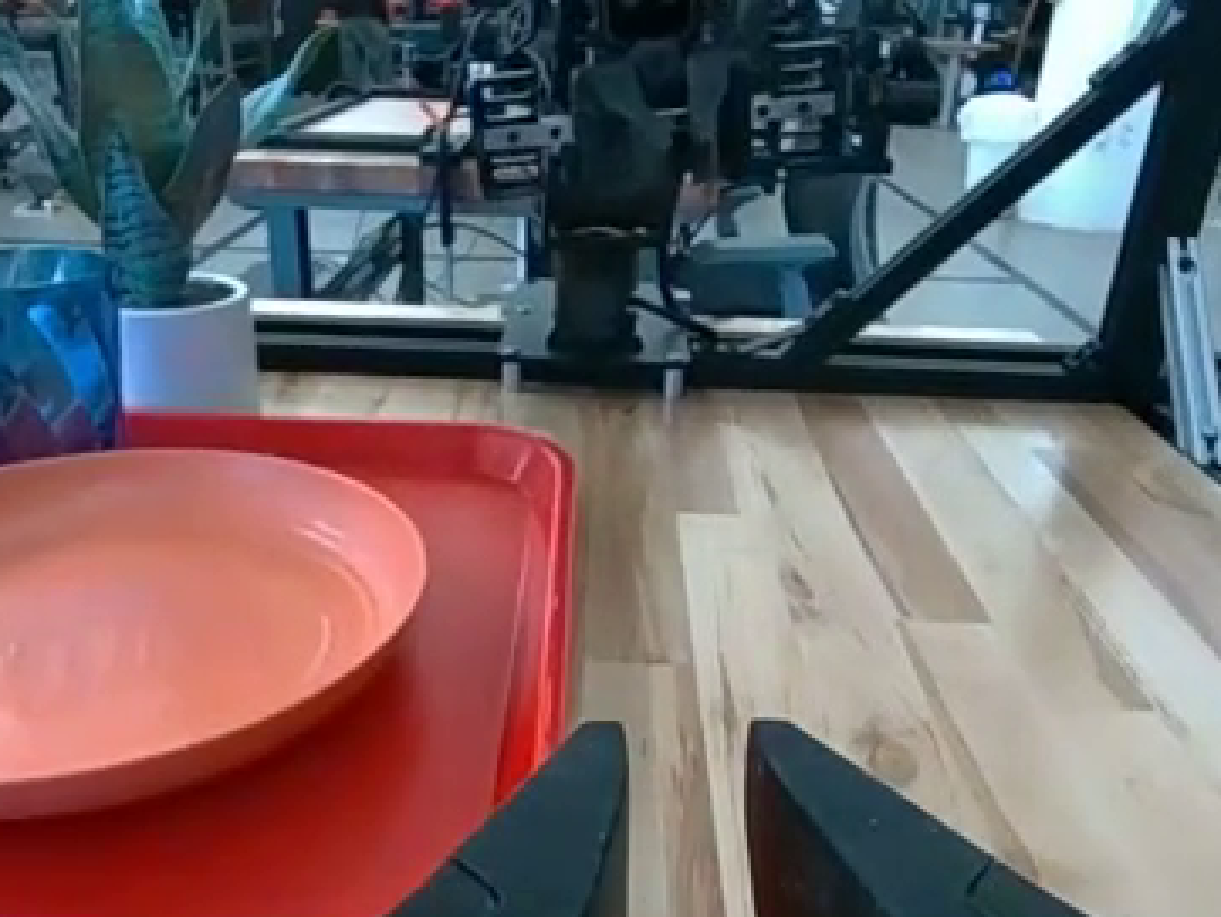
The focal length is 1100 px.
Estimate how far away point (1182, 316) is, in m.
0.701
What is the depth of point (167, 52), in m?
0.558
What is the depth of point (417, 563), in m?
0.425
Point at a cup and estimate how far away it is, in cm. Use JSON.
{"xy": [18, 309], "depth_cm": 47.3}
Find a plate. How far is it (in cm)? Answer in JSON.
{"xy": [38, 641], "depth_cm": 42.8}
